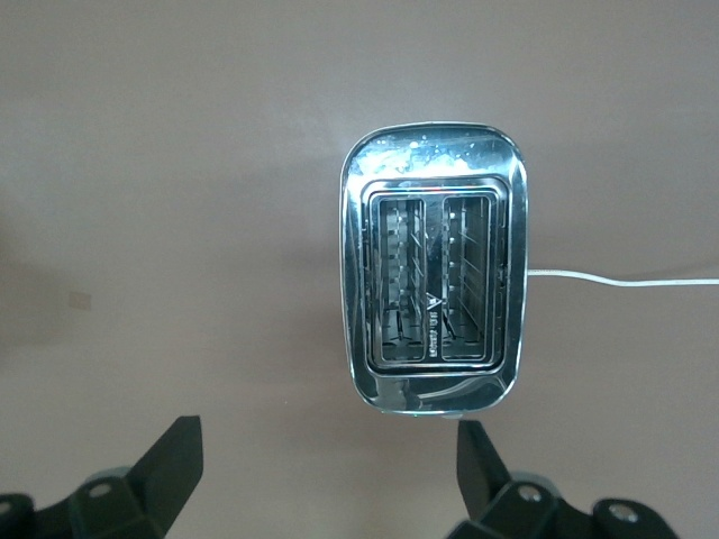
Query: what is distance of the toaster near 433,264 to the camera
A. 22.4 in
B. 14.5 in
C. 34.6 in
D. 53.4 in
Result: B
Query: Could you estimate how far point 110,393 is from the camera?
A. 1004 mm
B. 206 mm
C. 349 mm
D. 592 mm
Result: D
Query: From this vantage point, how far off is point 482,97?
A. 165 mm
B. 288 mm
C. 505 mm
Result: C
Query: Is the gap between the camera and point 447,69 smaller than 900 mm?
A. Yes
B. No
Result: A
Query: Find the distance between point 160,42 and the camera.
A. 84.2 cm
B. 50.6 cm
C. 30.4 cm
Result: B
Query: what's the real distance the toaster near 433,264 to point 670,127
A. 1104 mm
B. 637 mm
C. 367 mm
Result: C
